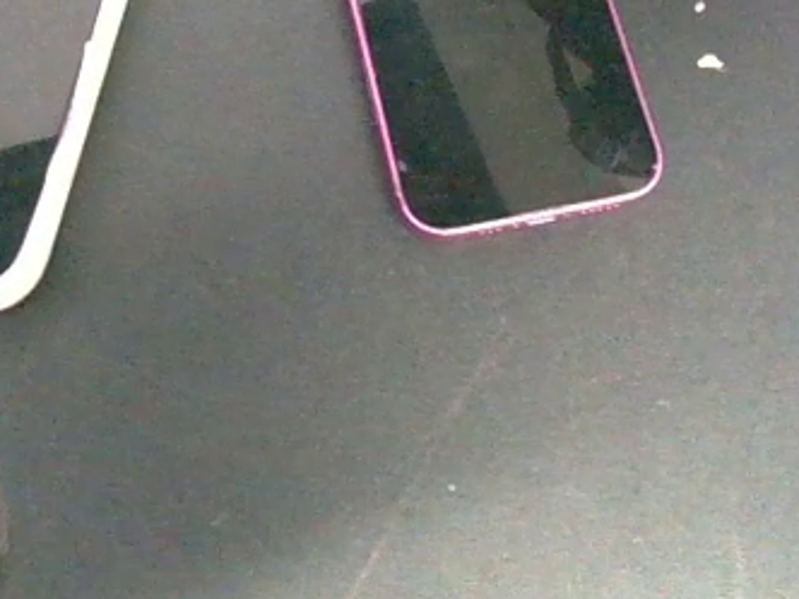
### If we drive the gripper forward 30 centimeters, do the fingertips go past the point where they'd be even with the magenta phone?
yes

### Quick check: is the magenta phone within 2 centimeters of the gripper's aim line?
no

